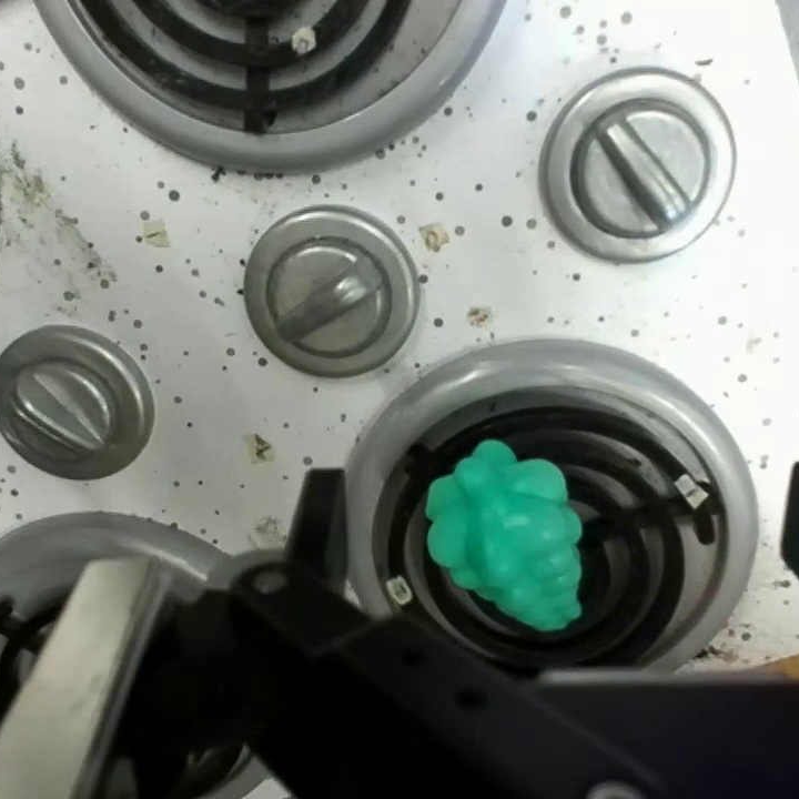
### distance from camera to the bumpy green toy at <504, 531>, in mm? Reply in plain English.
From where the picture was taken, the bumpy green toy at <504, 531> is about 206 mm away.

### Any idea how far the round knob at <70, 395> is from the bumpy green toy at <504, 531>, in mm? Reply in plain English.
As the crow flies, the round knob at <70, 395> to the bumpy green toy at <504, 531> is 144 mm.

### Please work out how wide the round knob at <70, 395> is. Answer in mm. Reply in plain English.
The physical width of the round knob at <70, 395> comes out to 51 mm.

### In this picture, how far from the camera is the round knob at <70, 395>, in mm? Reply in plain English.
The round knob at <70, 395> lies at roughly 255 mm from the camera.

